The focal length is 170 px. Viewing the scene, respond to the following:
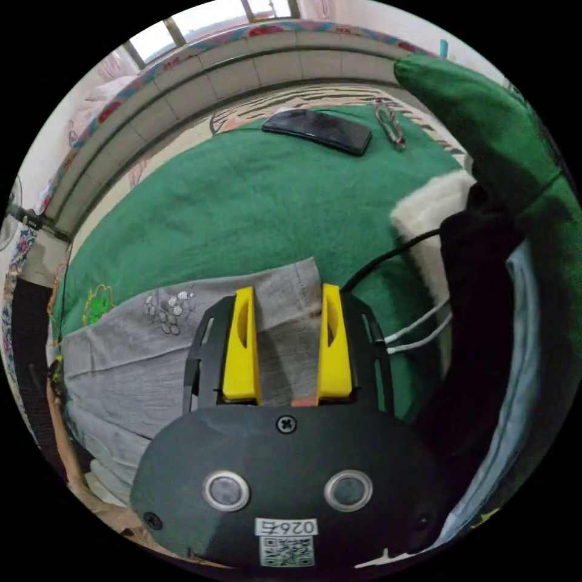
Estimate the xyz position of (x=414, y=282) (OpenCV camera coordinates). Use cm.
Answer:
(13.9, -1.4, 16.7)

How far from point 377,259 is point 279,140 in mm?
258

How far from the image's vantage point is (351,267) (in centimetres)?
17.7

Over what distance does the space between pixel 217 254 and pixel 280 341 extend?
0.426 feet

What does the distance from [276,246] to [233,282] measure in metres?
0.064

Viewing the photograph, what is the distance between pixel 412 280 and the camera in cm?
16.8

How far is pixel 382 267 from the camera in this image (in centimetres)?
17.5

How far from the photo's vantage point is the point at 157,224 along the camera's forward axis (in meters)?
0.228

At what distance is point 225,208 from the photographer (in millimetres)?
211

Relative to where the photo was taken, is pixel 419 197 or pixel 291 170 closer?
pixel 419 197

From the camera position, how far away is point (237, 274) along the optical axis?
0.623 feet

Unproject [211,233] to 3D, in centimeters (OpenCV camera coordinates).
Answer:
(-11.1, -8.1, 20.6)

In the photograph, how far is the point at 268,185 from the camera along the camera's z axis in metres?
0.209

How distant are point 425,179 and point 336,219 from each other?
7.46 inches

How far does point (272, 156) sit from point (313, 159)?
6.6 centimetres

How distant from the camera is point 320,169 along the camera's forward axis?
20.5cm

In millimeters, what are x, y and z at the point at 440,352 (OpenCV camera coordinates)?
(173, 69, 149)

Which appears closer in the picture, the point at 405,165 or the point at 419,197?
the point at 419,197

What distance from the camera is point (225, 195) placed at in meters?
0.215

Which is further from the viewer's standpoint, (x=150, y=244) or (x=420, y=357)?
(x=150, y=244)

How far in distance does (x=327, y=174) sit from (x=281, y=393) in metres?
0.277
